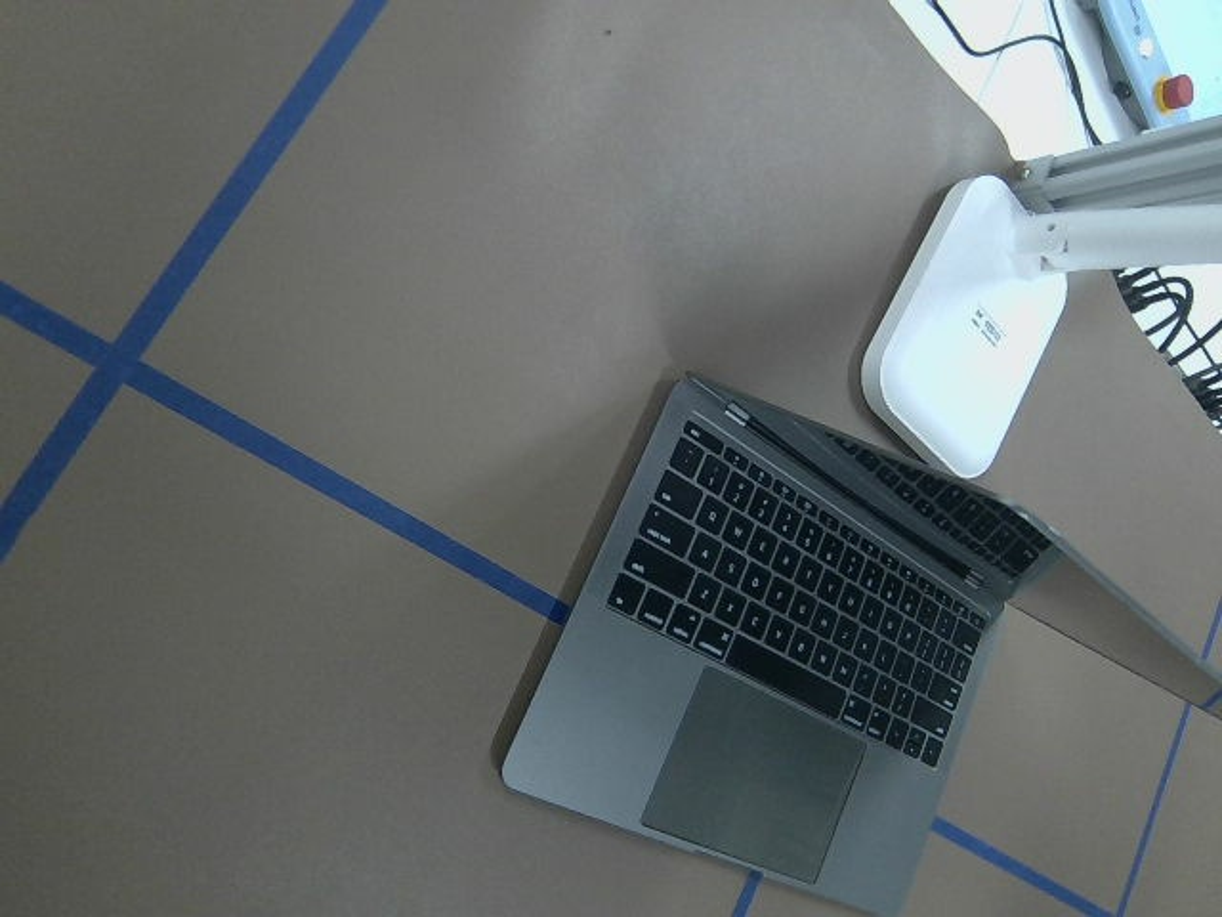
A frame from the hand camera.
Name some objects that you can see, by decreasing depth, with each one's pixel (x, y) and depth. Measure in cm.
1. red emergency stop button: [1177, 92], 81.2 cm
2. white monitor stand: [953, 356], 53.2 cm
3. gray laptop: [772, 656], 48.0 cm

